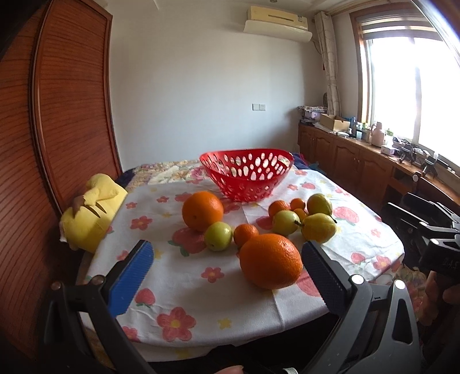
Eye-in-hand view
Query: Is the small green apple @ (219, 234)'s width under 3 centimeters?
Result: no
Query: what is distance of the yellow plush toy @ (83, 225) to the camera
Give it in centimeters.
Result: 43.8 centimeters or so.
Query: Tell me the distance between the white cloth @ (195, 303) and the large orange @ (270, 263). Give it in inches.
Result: About 4.8 inches, straight-line.
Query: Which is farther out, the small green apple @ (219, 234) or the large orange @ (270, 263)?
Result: The farther one is the small green apple.
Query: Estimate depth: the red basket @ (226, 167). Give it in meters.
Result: About 0.543 meters from the camera.
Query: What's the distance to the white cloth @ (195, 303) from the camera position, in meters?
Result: The white cloth @ (195, 303) sits about 0.213 meters away.
